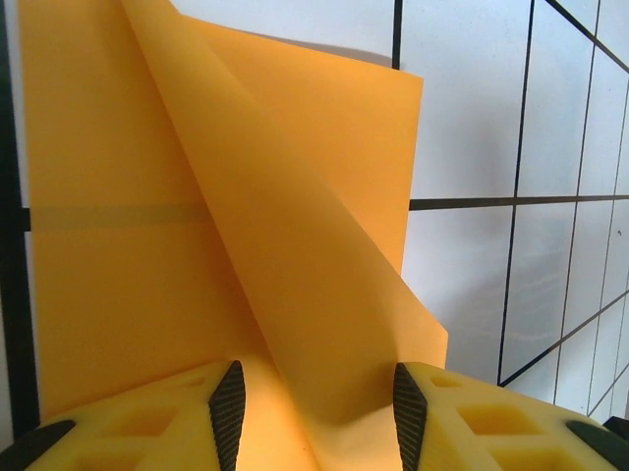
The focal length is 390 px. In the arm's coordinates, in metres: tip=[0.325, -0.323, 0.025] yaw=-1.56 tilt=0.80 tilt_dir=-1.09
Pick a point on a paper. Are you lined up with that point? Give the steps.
Paper: pixel (296, 246)
Spot straight below the gripper: (310, 374)
Offset right in the image ≈ -0.005 m
Offset up in the image ≈ 0.032 m
Image right, in the arm's axes = (cos(yaw), sin(yaw)) = (cos(-1.56), sin(-1.56)) = (0.011, -1.000)
Image up, in the arm's axes = (-sin(yaw), cos(yaw)) = (1.000, 0.011)
Move = offset right · image right + offset up · image up = -0.005 · (0.011, -1.000) + 0.032 · (1.000, 0.011) = (0.032, 0.005) m
Goal = tip + move = (0.325, -0.323) + (0.032, 0.005) = (0.357, -0.318) m
Distance to move = √(0.032² + 0.005²) = 0.032 m
Lined up (within 0.02 m)? 0.032 ≥ 0.02, so no
